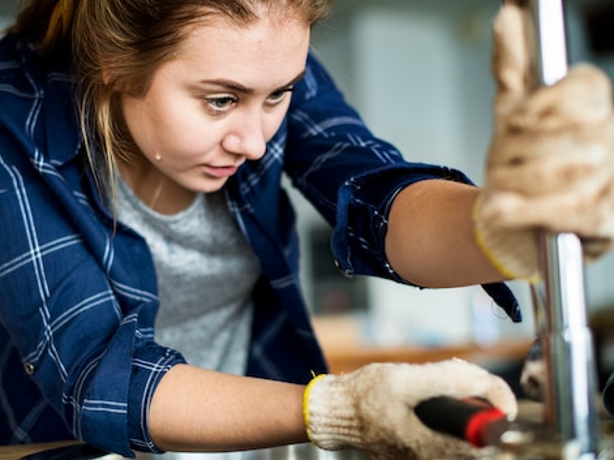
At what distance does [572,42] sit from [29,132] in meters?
5.13

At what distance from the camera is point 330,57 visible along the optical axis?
595 centimetres

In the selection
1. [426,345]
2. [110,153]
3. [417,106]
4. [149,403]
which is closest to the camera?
[149,403]

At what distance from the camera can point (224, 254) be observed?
1234 mm

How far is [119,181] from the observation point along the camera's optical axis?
1131 mm

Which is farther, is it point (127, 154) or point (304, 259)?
point (304, 259)

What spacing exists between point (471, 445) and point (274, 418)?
0.20 metres

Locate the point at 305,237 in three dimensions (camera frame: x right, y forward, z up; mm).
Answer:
(-8, 5828, -48)

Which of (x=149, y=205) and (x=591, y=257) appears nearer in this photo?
(x=591, y=257)

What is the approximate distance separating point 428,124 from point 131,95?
16.6 feet

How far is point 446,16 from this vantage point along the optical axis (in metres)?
5.86

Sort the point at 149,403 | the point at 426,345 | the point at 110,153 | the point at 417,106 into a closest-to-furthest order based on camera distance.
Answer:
1. the point at 149,403
2. the point at 110,153
3. the point at 426,345
4. the point at 417,106

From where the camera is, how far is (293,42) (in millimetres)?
945

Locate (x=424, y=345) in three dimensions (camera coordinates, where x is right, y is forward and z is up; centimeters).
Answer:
(47, 377, -46)

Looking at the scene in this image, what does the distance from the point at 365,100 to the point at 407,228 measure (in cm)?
489

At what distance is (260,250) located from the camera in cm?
116

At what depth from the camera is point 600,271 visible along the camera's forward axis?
18.4ft

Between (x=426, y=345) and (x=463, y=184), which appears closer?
(x=463, y=184)

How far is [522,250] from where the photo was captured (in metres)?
0.65

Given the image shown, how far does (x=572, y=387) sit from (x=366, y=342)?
343cm

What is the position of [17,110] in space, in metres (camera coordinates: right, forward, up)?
(-0.32, 1.04, 0.13)

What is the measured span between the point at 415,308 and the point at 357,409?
5.05m

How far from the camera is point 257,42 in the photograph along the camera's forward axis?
2.99 ft
